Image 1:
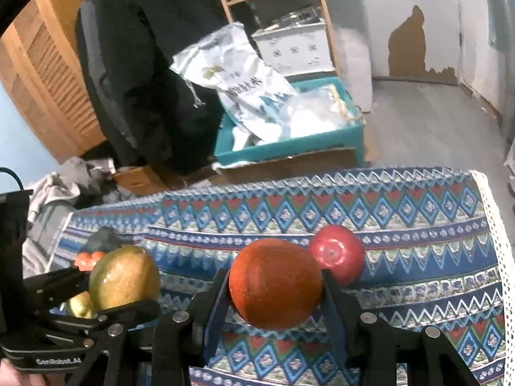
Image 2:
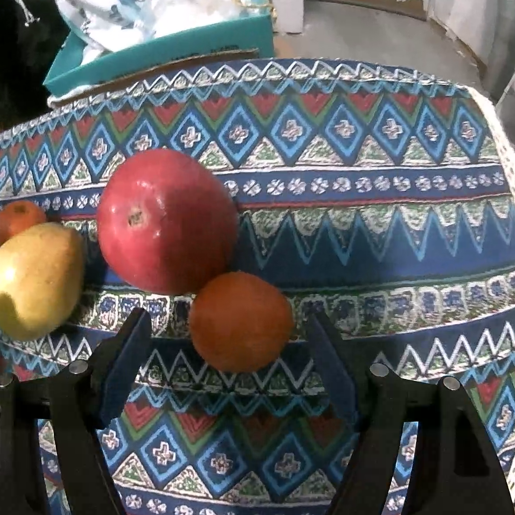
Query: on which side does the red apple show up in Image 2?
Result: Left.
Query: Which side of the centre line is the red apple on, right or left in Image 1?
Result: Right.
